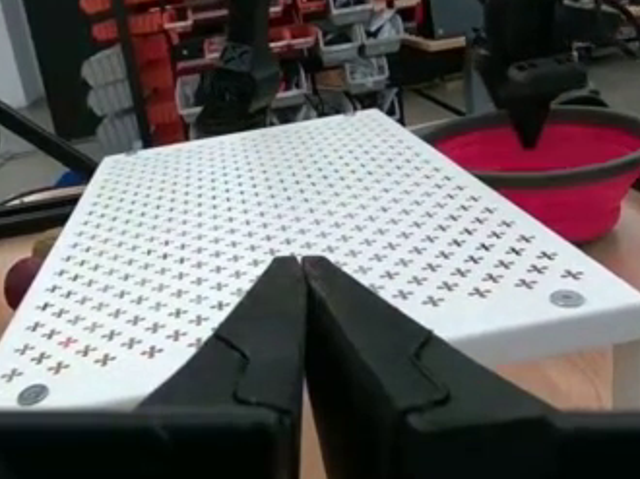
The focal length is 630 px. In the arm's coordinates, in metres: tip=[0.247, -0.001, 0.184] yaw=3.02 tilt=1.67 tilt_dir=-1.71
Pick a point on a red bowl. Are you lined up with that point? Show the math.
Red bowl: pixel (567, 179)
Going straight down, the gripper lands: below the image
Error right in the image ≈ 0.216 m
Error up in the image ≈ 0.346 m
Image right, in the arm's axes = (cos(yaw), sin(yaw)) = (cos(3.02), sin(3.02)) = (-0.993, 0.121)
Image up, in the arm's axes = (-sin(yaw), cos(yaw)) = (-0.121, -0.993)
Move = error right · image right + error up · image up = 0.216 · (-0.993, 0.121) + 0.346 · (-0.121, -0.993) = (-0.256, -0.317) m
New position = tip + move = (0.247, -0.001) + (-0.256, -0.317) = (-0.009, -0.318) m
Length of the move = √((-0.256)² + (-0.317)²) = 0.407 m
Lined up (within 0.02 m)? 0.407 ≥ 0.02, so no
